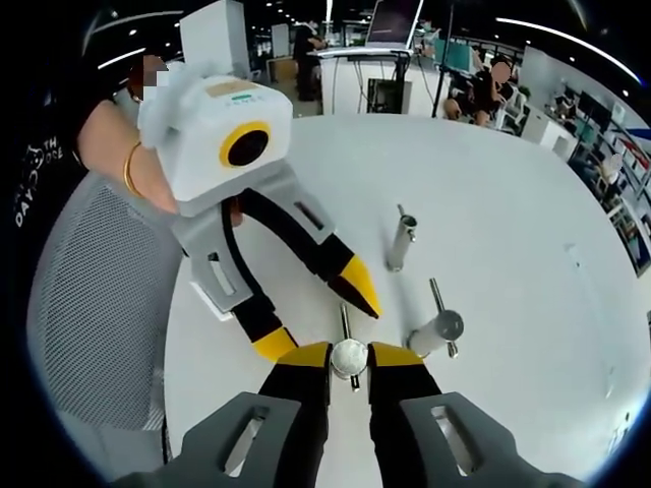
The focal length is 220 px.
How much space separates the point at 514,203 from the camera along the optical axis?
0.263 meters

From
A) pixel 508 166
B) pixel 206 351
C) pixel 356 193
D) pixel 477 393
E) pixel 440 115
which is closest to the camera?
pixel 477 393

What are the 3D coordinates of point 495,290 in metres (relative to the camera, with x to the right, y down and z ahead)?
(0.166, 0.045, 0.181)

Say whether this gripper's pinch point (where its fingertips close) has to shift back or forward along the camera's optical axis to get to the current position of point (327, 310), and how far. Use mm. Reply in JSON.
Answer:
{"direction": "forward", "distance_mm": 53}

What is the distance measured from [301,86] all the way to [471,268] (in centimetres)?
353.1

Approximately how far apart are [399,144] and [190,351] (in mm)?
425

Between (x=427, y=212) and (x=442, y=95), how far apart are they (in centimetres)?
199.6

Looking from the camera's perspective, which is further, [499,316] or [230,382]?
[499,316]

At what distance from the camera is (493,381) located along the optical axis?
0.417 ft

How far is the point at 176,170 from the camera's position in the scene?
68mm

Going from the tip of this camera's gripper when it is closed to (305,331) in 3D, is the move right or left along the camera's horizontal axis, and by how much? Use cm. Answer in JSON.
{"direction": "left", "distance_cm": 3.1}

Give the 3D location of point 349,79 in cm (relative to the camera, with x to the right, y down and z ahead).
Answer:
(9.0, -143.9, 143.1)

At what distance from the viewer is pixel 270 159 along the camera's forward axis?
0.111m

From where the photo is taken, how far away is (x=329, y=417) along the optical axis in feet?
0.410

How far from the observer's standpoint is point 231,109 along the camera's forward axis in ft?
0.212

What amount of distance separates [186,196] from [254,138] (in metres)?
0.043

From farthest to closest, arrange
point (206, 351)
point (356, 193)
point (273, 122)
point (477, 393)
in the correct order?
point (356, 193) > point (206, 351) > point (477, 393) > point (273, 122)

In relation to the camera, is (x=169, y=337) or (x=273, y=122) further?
(x=169, y=337)

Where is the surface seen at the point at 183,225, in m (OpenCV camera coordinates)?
(-0.091, -0.013, 0.102)

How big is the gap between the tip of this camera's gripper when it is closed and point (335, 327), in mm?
44

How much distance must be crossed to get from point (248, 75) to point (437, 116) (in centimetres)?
326.0

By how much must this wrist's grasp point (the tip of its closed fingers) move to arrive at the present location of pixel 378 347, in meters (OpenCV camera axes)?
(0.016, -0.011, -0.025)

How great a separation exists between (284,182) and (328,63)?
193.3cm

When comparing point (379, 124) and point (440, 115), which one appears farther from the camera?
point (440, 115)

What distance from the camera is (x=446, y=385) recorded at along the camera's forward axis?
134 millimetres

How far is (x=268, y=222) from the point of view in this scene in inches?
5.52

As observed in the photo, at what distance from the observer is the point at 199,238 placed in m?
0.105
